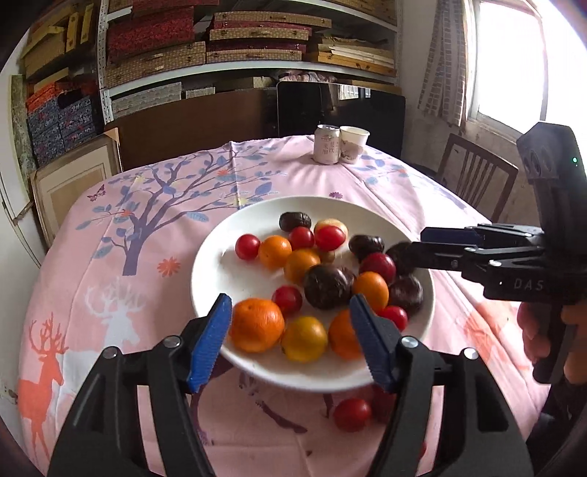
The distance from the camera to pixel x=388, y=349 is 72 mm.
The actual distance between pixel x=266, y=147 and pixel x=274, y=115 is close to 662 mm.
Looking through the camera, pixel x=274, y=115 is about 1099 mm away.
